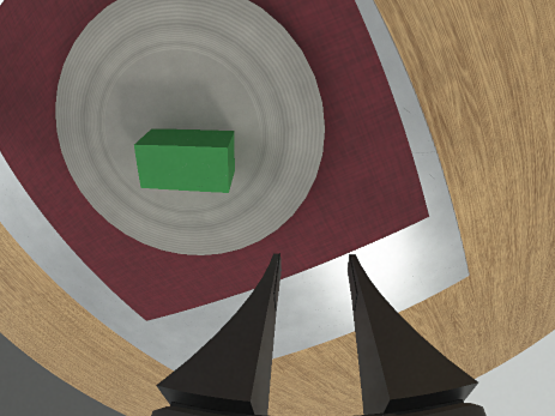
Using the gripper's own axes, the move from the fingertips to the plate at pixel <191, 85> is 0.101 metres to the left, 0.082 metres up and 0.117 metres forward.
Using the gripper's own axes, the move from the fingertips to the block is 0.097 metres to the left, 0.028 metres up and 0.084 metres forward.
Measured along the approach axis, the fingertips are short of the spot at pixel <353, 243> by 0.154 metres.
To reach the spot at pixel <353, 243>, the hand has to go right.
